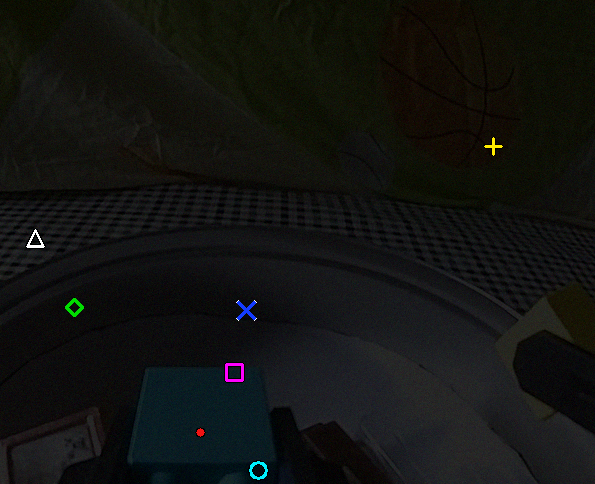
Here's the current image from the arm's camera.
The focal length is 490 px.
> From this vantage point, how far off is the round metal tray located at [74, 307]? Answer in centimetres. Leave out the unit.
20.9
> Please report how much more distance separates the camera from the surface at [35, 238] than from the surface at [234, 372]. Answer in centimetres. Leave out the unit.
22.3
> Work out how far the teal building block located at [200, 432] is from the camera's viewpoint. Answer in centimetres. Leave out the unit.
9.8
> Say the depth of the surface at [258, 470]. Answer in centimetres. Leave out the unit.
9.3
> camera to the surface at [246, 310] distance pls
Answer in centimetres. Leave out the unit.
26.1
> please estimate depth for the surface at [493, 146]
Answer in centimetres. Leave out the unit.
44.1
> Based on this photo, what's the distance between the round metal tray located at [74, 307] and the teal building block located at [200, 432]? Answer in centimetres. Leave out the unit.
14.0
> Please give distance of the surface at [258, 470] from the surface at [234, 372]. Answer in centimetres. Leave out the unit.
3.0
